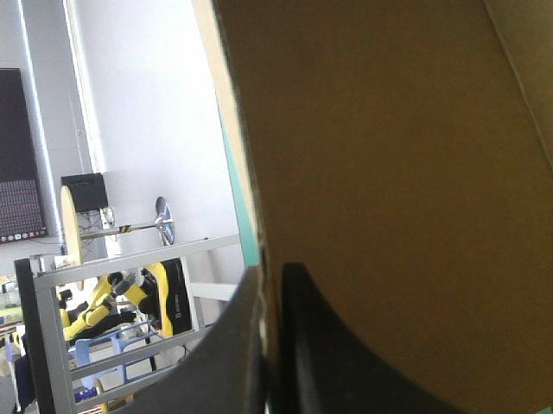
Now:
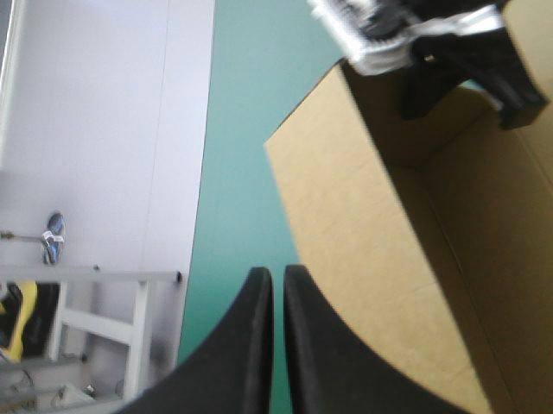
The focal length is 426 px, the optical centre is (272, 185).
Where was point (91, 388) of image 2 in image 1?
hidden
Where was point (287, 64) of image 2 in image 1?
out of view
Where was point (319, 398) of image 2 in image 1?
on the gripper
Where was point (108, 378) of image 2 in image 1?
hidden
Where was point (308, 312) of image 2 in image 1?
on the gripper
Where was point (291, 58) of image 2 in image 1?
out of view
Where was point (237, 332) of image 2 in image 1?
on the gripper
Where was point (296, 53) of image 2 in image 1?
out of view
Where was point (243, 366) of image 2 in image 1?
on the gripper
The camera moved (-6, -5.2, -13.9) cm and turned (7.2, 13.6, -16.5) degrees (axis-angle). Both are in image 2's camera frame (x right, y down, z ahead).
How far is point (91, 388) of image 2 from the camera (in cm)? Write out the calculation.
Same point in image 1: hidden, so can't triangulate
Depth by eye: about 183.6 cm
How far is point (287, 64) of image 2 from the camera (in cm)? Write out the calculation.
Same point in image 1: out of view, so can't triangulate
Depth by eye: about 58.7 cm
